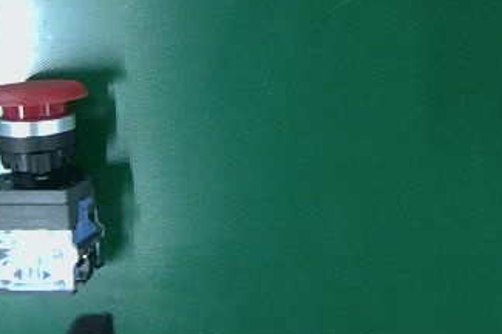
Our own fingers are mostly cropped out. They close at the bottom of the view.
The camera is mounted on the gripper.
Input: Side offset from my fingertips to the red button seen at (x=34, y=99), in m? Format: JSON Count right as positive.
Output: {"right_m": -0.106}
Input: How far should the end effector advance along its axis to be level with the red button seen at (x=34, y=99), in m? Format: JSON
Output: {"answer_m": 0.121}
